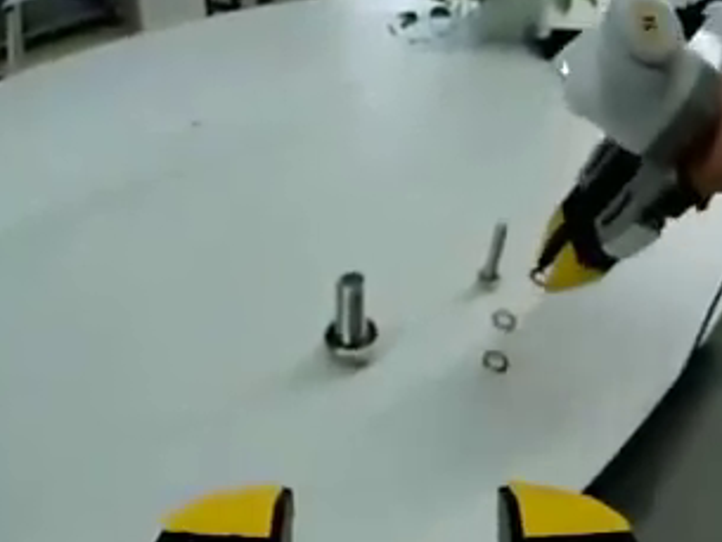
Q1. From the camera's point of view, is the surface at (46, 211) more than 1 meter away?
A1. Nope

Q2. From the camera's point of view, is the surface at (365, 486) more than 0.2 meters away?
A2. Yep

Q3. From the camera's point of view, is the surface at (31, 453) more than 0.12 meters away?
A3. Yep

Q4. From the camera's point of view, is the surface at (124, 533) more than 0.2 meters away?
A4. Yep

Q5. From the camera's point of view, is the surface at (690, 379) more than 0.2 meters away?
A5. Yep

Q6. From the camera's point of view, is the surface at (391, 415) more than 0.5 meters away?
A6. Nope

